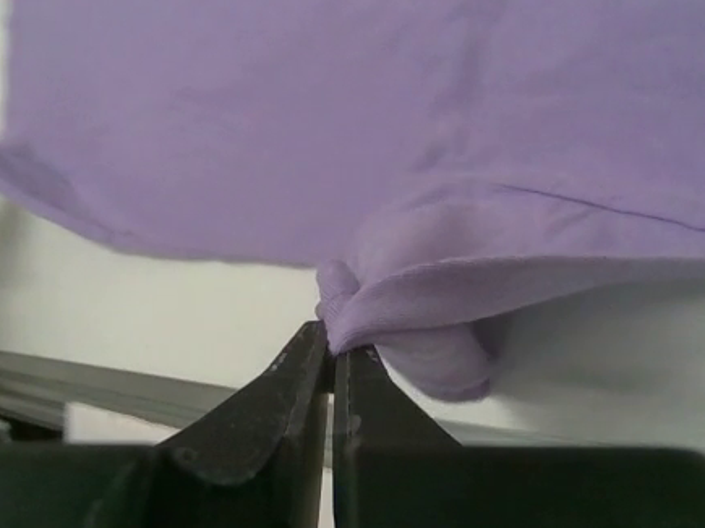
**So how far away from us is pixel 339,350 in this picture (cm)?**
12.8

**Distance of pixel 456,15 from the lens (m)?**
0.288

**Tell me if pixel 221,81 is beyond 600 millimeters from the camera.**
no

